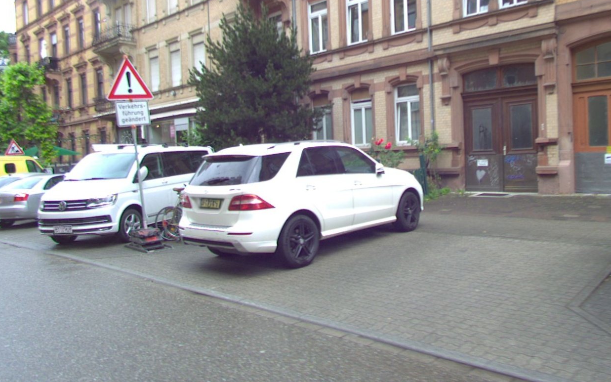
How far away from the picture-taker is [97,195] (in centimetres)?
983

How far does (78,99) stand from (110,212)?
27.2m

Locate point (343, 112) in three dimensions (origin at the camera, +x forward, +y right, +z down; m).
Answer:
(17.75, 1.38, -2.75)

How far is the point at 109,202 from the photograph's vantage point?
31.8 feet

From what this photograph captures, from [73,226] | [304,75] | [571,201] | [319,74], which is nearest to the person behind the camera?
[73,226]

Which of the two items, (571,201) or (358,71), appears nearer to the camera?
(571,201)

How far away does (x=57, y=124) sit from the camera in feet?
118

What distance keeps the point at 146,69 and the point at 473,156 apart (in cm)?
1962

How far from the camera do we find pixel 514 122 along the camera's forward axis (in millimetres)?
13646

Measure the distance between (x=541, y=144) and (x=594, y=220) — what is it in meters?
4.33

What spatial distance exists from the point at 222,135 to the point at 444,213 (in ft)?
30.4

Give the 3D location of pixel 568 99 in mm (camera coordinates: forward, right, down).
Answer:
(12301, 6853, -2313)

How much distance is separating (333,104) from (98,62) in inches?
717

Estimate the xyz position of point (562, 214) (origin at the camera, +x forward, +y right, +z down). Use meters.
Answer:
(9.85, 5.30, 0.47)

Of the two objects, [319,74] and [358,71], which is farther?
[319,74]

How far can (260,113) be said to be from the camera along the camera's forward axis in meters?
17.7

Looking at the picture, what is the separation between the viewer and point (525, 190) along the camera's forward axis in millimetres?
13509

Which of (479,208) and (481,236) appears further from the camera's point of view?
(479,208)

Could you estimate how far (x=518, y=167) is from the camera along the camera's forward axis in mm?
13615

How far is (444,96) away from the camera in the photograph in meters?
14.7

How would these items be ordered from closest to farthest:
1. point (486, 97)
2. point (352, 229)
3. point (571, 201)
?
point (352, 229)
point (571, 201)
point (486, 97)

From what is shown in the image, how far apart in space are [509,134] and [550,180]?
1.84 metres

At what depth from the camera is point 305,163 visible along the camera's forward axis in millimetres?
7236
